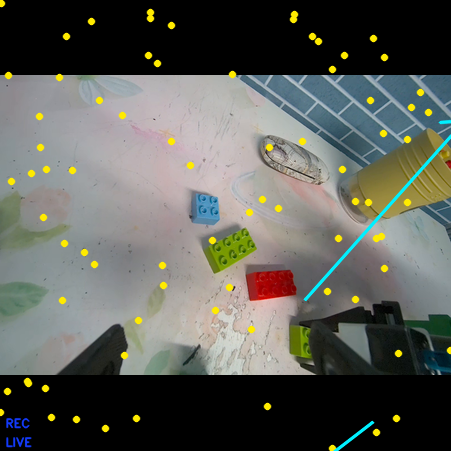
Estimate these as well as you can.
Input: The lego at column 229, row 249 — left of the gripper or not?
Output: no
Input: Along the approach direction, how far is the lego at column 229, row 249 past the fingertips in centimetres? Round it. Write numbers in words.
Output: thirteen centimetres
